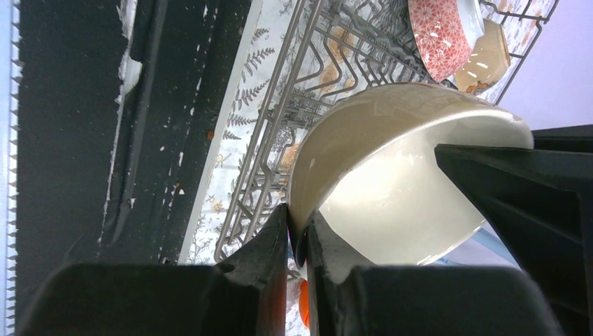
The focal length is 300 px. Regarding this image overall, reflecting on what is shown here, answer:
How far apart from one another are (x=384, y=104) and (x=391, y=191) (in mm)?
85

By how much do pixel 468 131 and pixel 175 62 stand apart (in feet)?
0.722

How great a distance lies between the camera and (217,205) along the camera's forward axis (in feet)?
1.147

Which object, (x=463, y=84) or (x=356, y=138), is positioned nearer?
(x=356, y=138)

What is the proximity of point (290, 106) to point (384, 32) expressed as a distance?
0.525 feet

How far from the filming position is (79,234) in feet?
0.863

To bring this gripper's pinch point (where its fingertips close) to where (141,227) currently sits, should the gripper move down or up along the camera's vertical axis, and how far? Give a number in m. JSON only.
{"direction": "down", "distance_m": 0.038}

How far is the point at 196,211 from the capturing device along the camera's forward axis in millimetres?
337

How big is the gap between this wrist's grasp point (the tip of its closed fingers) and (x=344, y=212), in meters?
0.047

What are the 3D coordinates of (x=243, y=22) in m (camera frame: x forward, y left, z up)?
(0.265, 0.050, 0.132)

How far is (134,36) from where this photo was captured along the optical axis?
218 millimetres

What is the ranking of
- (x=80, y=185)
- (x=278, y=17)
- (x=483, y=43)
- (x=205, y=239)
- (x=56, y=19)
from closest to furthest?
(x=56, y=19), (x=80, y=185), (x=278, y=17), (x=205, y=239), (x=483, y=43)

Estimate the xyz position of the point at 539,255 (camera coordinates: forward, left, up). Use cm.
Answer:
(13.5, -10.9, -3.8)

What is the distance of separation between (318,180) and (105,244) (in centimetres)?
26.4

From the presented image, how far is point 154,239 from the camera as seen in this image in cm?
31.7

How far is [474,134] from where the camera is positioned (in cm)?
15.0

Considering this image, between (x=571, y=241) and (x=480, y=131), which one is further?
(x=480, y=131)

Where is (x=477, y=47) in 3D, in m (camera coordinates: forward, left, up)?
(0.394, -0.235, 0.162)

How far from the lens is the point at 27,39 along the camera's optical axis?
0.605ft

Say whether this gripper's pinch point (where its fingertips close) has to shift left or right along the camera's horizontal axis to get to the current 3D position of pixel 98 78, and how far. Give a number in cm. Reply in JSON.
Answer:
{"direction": "left", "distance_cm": 14.4}

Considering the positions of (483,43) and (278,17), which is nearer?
(278,17)

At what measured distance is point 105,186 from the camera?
0.845 feet

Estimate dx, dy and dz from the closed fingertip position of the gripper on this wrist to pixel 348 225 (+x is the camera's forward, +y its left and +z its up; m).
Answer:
(0.037, -0.031, -0.015)

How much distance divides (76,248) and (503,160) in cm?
32.8

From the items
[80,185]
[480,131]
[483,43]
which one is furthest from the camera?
[483,43]

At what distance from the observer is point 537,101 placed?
684 millimetres

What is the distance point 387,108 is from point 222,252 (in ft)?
1.088
